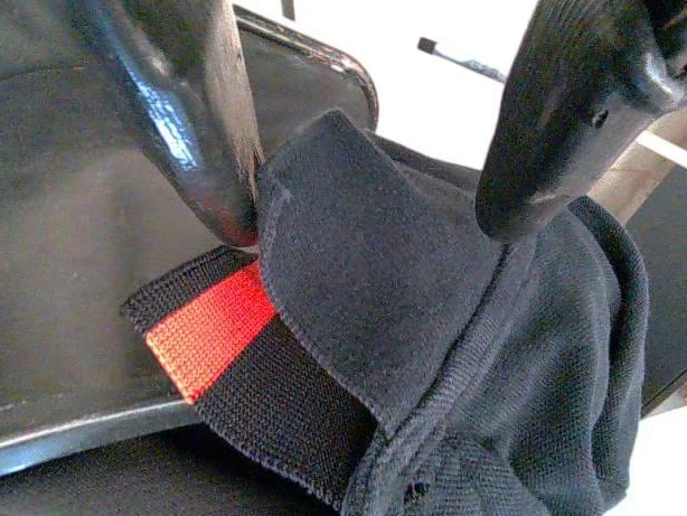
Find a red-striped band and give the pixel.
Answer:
[208,329]

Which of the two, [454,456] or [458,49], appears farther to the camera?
[458,49]

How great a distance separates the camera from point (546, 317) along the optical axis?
4.65 inches

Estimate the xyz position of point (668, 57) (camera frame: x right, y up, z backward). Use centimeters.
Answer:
(3.9, 2.4, -5.4)

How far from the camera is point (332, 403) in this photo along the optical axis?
0.274 ft

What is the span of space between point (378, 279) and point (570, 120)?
4.5cm

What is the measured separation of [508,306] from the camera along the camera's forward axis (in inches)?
4.28

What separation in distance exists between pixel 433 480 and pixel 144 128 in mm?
78

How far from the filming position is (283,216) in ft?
0.29

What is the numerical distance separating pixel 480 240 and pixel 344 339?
0.151ft

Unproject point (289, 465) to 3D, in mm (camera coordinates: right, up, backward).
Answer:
(-10, -37, -79)

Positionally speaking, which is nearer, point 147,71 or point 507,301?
point 147,71

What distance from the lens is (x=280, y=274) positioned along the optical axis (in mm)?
87

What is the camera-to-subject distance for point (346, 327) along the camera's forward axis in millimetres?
86

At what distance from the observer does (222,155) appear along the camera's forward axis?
2.73 inches

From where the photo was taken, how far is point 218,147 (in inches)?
2.64

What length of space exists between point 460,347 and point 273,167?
0.05m

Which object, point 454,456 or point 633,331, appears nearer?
point 454,456
